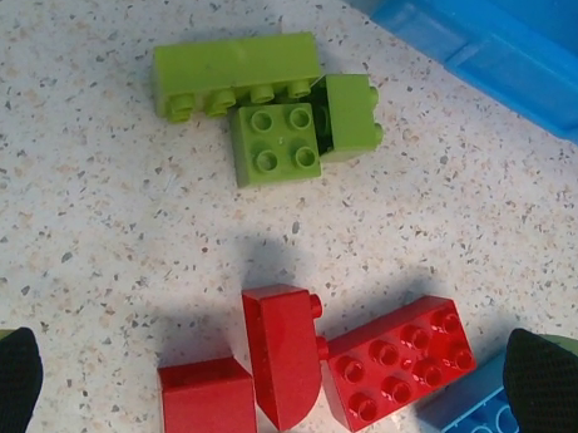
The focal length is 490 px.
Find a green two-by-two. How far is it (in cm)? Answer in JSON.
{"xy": [277, 143], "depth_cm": 19.9}
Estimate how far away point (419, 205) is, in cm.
23.5
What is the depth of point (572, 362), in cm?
7.5
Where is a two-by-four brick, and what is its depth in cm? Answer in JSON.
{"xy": [399, 363], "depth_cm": 20.1}
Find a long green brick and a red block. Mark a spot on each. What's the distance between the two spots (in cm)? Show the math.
Long green brick: pixel (235, 74), depth ≈ 18.5 cm
Red block: pixel (206, 418), depth ≈ 16.5 cm
Offset in the image plane ≈ 12.1 cm
Depth offset = 18.5 − 16.5 = 2.0 cm
Distance = √(offset in the image plane² + depth offset²) = √(12.1² + 2.0²) = 12.3 cm
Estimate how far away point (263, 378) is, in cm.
18.5
